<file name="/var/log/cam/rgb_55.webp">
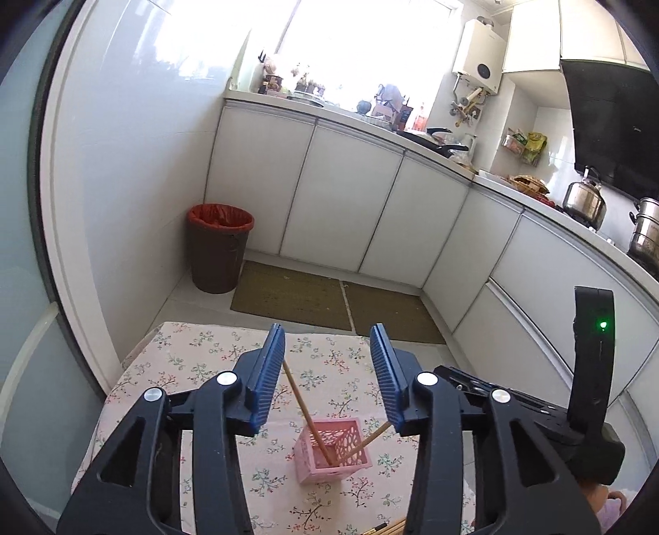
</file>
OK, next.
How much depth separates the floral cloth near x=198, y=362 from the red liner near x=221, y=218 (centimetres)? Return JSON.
{"value_cm": 59.4}

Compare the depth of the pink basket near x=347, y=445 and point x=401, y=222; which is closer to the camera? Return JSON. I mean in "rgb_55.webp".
{"value": "pink basket near x=347, y=445"}

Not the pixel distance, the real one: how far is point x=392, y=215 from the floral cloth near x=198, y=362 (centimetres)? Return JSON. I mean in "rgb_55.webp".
{"value_cm": 101.1}

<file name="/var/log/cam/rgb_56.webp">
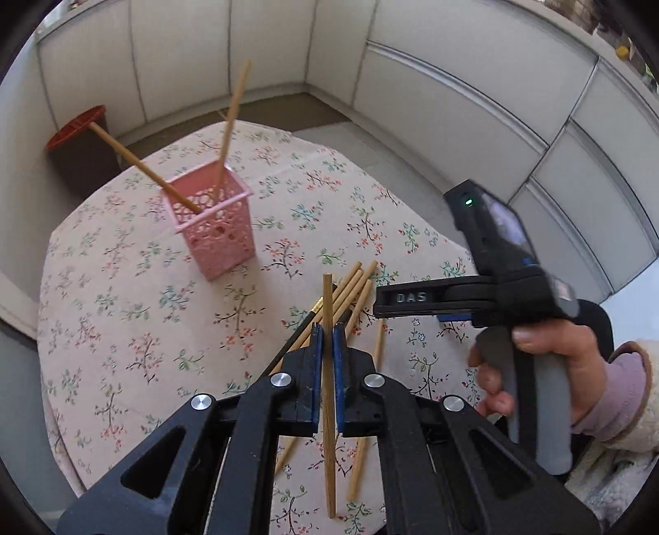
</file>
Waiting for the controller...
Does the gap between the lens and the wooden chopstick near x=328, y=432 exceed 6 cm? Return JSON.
{"value": true}

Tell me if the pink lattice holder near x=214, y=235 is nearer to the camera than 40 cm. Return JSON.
{"value": true}

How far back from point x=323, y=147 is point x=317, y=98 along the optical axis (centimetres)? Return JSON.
{"value_cm": 67.5}

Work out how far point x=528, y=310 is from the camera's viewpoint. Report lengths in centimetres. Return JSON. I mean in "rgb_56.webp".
{"value_cm": 10.4}

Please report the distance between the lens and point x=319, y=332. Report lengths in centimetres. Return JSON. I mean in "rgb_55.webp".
{"value_cm": 95.6}

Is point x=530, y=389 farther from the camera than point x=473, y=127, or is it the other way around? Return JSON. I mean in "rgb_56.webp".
{"value": "point x=473, y=127"}

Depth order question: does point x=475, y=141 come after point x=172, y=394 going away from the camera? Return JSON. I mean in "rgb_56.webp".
{"value": true}

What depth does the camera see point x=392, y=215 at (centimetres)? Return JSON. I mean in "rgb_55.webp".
{"value_cm": 114.3}

